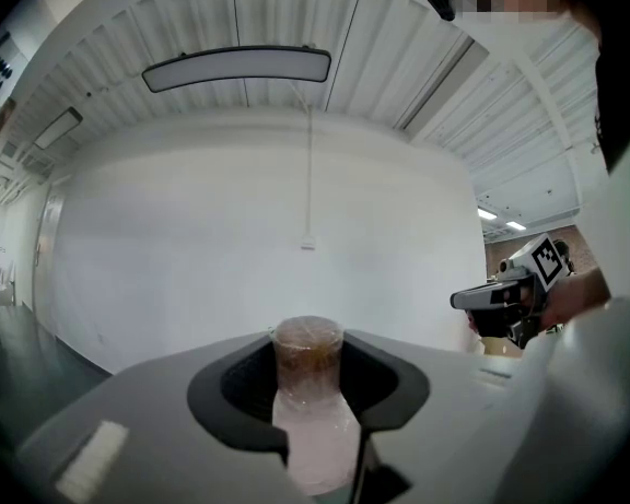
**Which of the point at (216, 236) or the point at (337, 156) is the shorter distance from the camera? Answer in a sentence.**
The nearer to the camera, of the point at (216, 236) and the point at (337, 156), is the point at (216, 236).

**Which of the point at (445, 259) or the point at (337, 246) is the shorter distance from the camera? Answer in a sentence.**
The nearer to the camera, of the point at (445, 259) and the point at (337, 246), is the point at (337, 246).

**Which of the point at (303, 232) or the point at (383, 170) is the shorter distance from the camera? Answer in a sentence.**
The nearer to the camera, of the point at (303, 232) and the point at (383, 170), is the point at (303, 232).

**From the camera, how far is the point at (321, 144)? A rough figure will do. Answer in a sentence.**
The z-distance from the camera to the point at (321, 144) is 4 feet.

